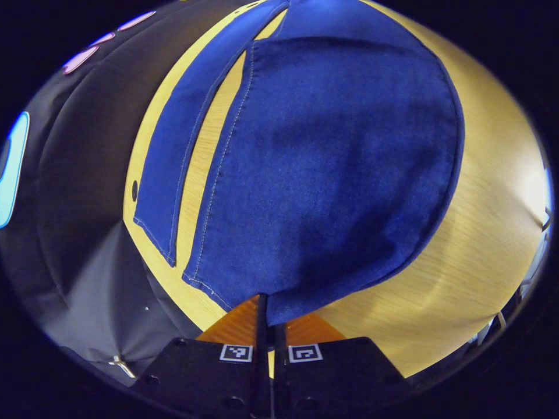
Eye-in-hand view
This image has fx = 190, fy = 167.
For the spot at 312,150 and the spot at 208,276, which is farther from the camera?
The spot at 208,276.
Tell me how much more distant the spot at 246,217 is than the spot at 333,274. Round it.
Roughly 4 centimetres.
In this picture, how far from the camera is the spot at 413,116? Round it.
Roughly 8 centimetres.
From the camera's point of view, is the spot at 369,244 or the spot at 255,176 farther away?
The spot at 255,176.
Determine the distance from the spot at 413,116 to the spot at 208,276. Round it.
Roughly 24 centimetres.
